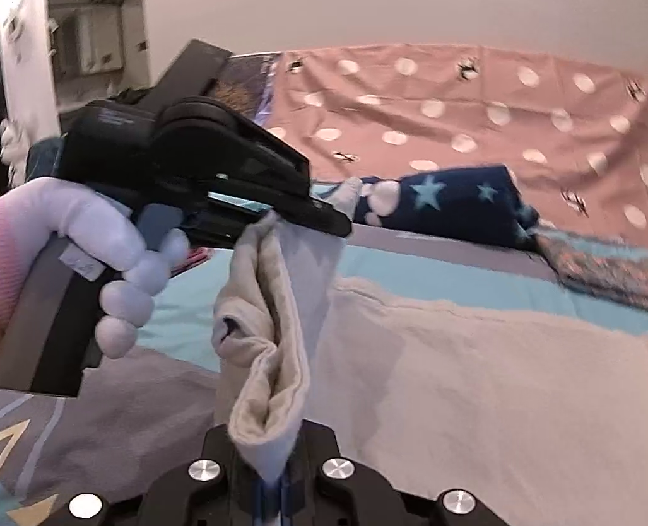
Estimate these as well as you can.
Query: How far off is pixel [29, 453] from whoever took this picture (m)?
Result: 0.183 m
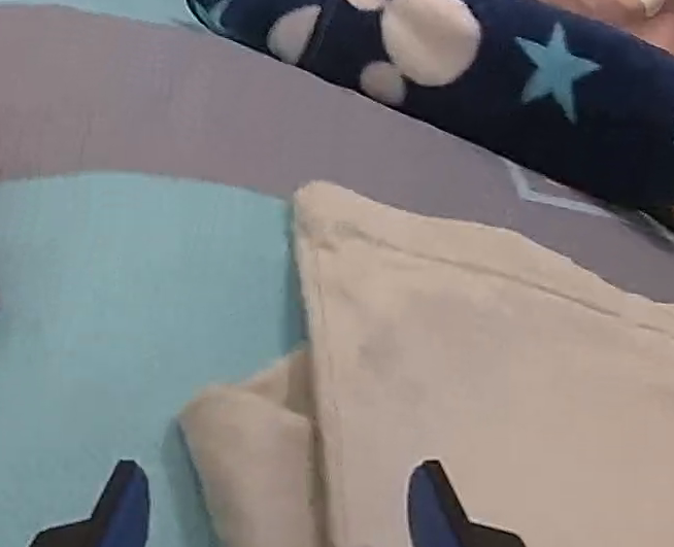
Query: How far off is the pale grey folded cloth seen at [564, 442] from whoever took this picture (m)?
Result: 0.201 m
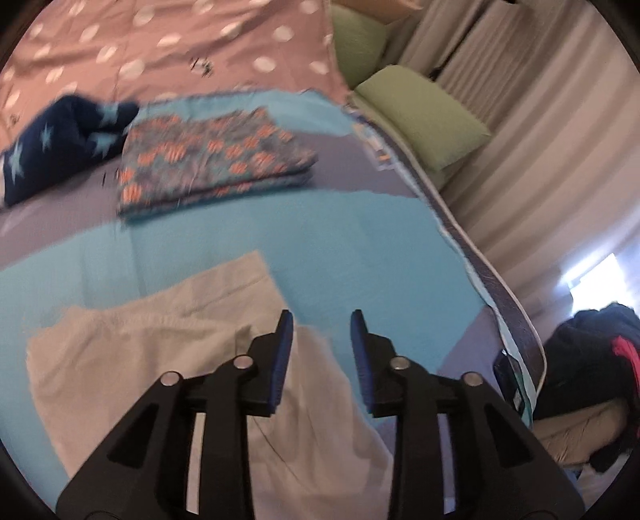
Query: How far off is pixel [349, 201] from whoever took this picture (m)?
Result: 0.273 m
